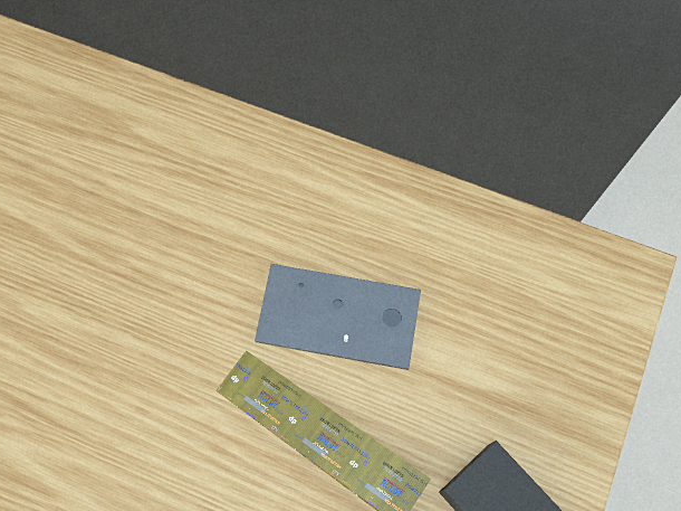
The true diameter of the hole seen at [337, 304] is 0.010m.
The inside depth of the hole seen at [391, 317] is 0.004m.
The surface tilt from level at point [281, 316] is 0°.
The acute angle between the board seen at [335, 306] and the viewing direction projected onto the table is 82°.
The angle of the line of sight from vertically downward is 18°.
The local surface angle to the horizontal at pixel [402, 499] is 9°.
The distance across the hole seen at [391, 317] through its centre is 0.018m.
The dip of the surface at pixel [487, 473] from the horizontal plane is 0°.
